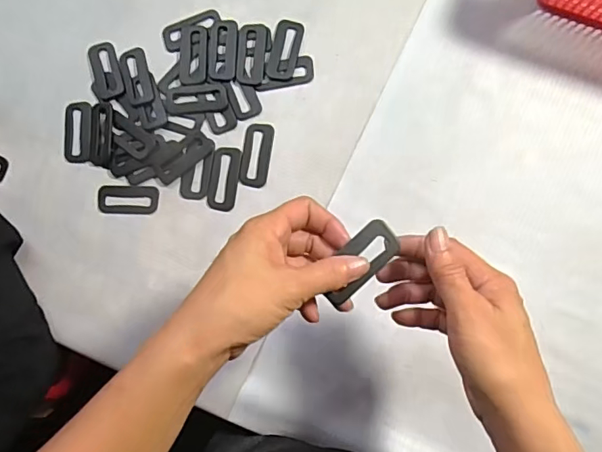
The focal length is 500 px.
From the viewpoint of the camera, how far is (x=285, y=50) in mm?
478

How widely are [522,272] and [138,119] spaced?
15.11 inches

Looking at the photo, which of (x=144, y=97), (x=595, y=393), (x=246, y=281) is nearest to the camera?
(x=246, y=281)

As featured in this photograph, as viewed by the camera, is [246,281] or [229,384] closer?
[246,281]

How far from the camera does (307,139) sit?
0.47 metres

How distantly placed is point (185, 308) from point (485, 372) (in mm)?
164

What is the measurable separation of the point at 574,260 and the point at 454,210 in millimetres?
111

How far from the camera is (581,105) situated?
449 mm

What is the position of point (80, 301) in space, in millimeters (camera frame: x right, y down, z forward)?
(-212, 72, 480)

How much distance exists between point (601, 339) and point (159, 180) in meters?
0.42

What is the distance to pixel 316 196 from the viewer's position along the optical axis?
0.47m

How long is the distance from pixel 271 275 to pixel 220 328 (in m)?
0.04

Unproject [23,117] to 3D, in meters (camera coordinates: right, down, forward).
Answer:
(-0.281, -0.109, 0.505)

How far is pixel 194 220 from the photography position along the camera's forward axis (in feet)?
1.55

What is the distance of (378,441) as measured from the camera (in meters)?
0.44

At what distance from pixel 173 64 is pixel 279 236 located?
0.910ft

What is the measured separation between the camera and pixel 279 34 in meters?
0.48

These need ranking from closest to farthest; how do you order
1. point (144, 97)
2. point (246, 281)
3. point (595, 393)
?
point (246, 281) < point (595, 393) < point (144, 97)

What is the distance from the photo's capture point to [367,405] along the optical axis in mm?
442

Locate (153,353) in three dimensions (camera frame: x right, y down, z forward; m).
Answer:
(-0.077, 0.066, 0.260)

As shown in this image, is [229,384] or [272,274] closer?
[272,274]

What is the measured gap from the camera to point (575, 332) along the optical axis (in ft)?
1.42

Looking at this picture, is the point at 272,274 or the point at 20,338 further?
the point at 20,338
